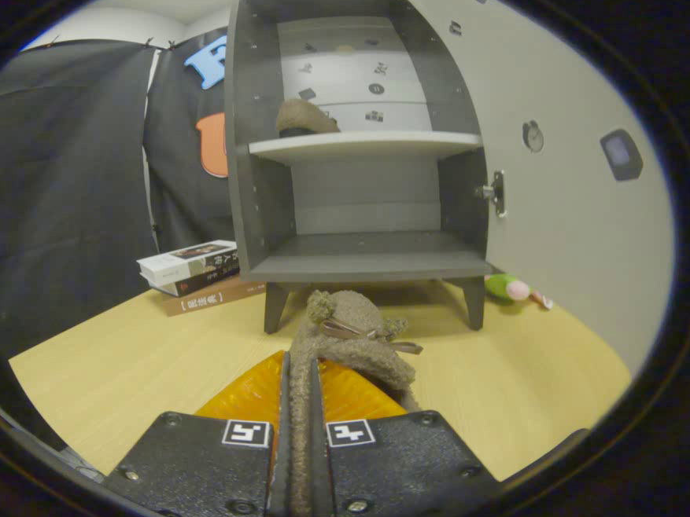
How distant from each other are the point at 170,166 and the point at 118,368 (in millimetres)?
856

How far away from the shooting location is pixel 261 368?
119 mm

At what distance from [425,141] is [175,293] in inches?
21.65

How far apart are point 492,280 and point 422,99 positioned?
0.498m

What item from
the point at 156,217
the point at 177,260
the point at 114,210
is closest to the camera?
the point at 177,260

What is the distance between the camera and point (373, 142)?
0.323 m

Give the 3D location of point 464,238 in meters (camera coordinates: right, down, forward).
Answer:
(0.225, -0.040, 0.433)

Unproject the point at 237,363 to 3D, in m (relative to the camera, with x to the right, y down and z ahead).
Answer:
(-0.145, 0.174, 0.306)

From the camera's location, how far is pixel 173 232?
0.816 metres

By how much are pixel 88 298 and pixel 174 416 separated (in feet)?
3.197

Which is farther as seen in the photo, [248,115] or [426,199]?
[426,199]

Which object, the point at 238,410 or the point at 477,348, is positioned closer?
the point at 238,410

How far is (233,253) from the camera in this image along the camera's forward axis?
1.759ft

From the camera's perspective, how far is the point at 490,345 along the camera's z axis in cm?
31.4

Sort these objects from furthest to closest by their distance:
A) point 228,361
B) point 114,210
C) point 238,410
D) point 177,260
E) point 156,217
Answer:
1. point 156,217
2. point 114,210
3. point 177,260
4. point 228,361
5. point 238,410

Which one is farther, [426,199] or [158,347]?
[426,199]

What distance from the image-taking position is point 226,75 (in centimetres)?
25.8

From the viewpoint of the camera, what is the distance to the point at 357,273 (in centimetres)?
32.3

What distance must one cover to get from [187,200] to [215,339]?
678 millimetres

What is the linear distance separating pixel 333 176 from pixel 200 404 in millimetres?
535

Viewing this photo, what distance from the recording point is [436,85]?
0.374 meters

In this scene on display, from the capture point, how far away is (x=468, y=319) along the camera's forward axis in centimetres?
39.6

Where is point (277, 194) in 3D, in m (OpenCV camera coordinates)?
(-0.124, -0.139, 0.450)
